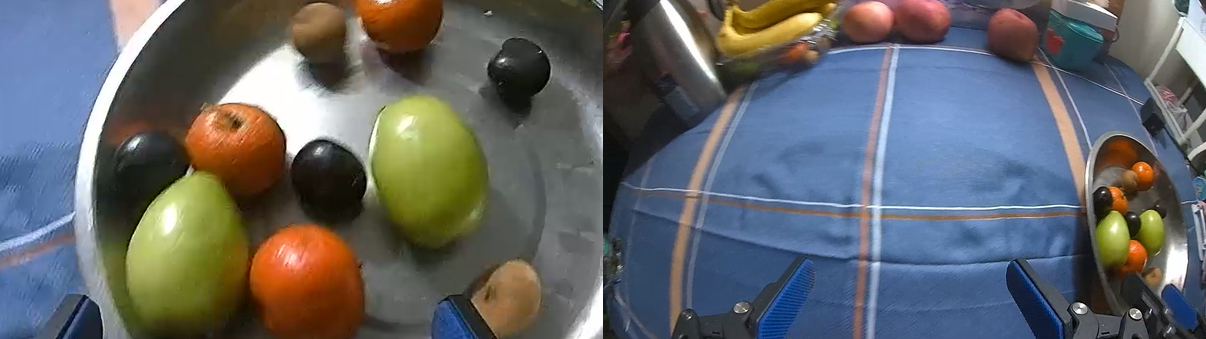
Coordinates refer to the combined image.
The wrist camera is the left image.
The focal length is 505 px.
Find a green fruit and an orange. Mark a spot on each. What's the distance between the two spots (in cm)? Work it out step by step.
Green fruit: at (187, 257), depth ≈ 14.6 cm
Orange: at (307, 286), depth ≈ 14.3 cm
Offset in the image plane ≈ 3.6 cm
Depth offset = 14.6 - 14.3 = 0.3 cm
Distance = √(offset in the image plane² + depth offset²) = √(3.6² + 0.3²) = 3.6 cm
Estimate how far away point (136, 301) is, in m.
0.15
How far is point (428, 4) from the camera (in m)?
0.19
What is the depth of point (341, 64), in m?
0.22
